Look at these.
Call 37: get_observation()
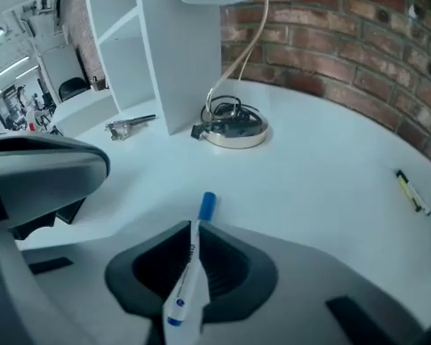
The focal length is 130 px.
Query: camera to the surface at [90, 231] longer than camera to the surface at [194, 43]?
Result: No.
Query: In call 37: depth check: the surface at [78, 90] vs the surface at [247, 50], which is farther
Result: surface at [78, 90]
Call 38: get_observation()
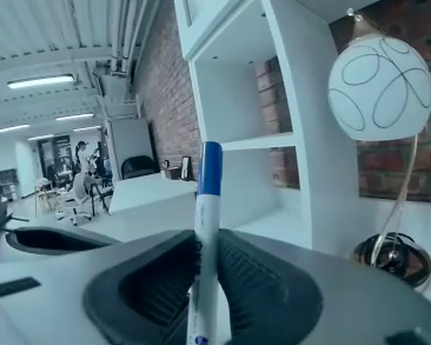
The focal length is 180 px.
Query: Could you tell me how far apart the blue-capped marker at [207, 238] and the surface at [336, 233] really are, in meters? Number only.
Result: 0.299
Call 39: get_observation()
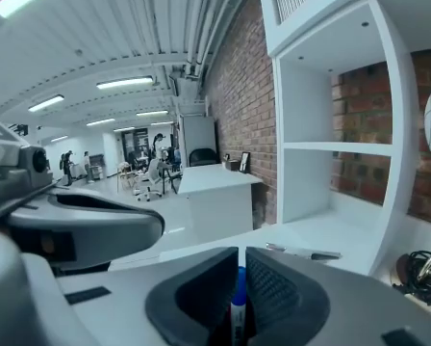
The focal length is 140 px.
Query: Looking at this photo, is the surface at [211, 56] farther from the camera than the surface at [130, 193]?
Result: No.
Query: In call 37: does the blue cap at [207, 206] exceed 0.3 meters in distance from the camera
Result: No.
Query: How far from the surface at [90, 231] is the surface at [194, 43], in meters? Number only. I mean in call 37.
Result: 0.387
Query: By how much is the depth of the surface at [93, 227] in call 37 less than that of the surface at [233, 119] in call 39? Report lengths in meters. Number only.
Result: 1.454
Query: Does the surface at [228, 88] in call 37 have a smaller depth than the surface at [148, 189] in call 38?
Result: Yes.
